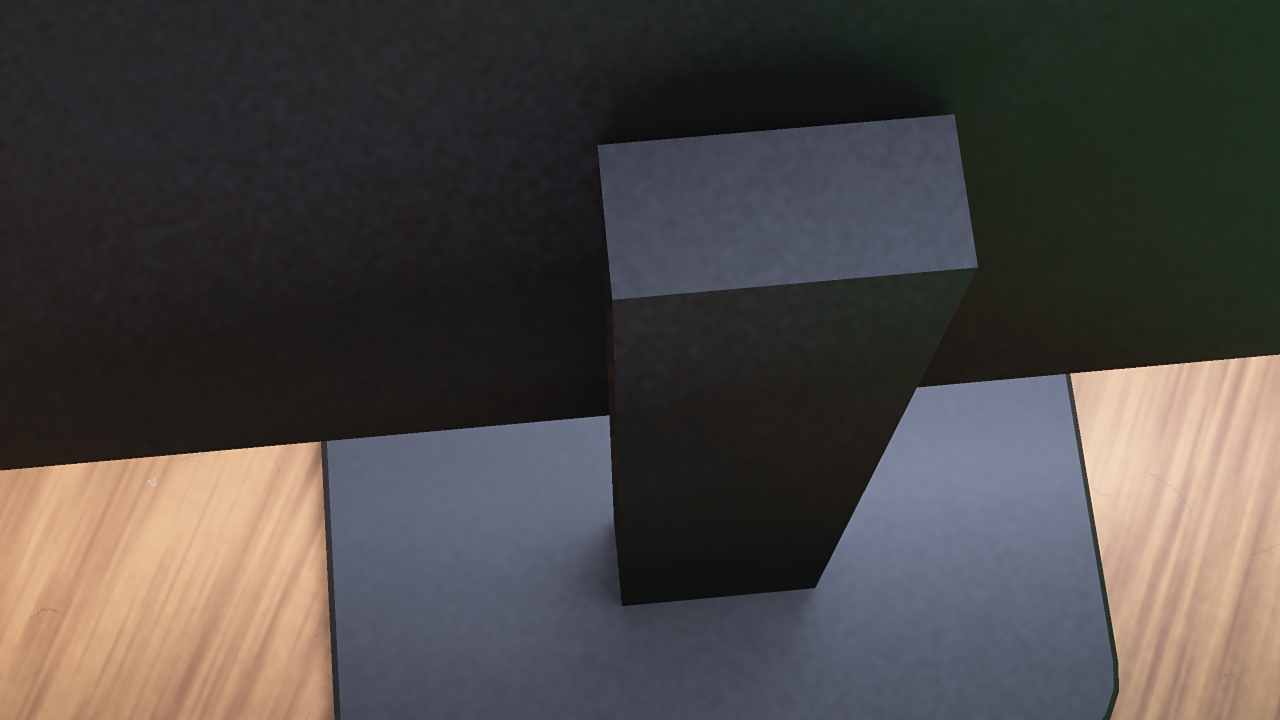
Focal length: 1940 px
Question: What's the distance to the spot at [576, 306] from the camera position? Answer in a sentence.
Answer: The camera sees the spot at [576, 306] at a depth of 37.4 centimetres.

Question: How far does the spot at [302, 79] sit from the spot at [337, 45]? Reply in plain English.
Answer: Straight-line distance, the spot at [337, 45] to the spot at [302, 79]: 1.1 centimetres.

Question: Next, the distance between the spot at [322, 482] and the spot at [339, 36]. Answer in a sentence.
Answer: The spot at [339, 36] lies at a distance from the spot at [322, 482] of about 32.5 centimetres.

